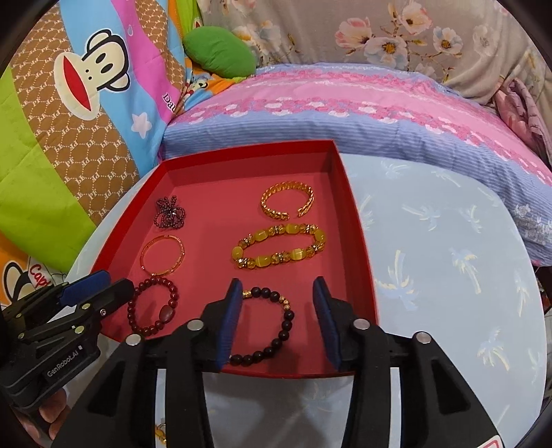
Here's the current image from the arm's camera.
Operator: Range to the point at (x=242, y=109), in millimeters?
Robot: The camera is 401 millimeters from the point at (x=242, y=109).
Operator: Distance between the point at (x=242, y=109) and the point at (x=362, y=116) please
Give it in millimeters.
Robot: I get 247 millimeters.
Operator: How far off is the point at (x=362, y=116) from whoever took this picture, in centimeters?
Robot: Somewhere near 32.5 centimeters.
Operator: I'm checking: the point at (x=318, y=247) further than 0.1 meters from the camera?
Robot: yes
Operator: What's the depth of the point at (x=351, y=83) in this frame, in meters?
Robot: The depth is 0.538 meters.
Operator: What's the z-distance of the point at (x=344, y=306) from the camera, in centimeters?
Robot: 9.1 centimeters, roughly.
